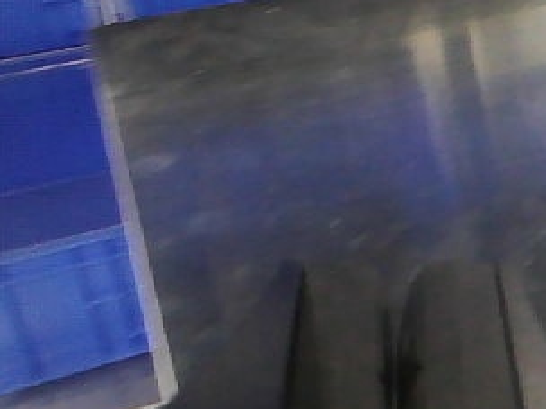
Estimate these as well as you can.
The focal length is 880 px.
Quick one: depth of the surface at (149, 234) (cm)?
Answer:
44
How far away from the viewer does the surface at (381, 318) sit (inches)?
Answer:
4
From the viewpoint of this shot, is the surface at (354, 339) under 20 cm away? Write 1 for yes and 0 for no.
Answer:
1
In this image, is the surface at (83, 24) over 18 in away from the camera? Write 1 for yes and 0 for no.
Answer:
1
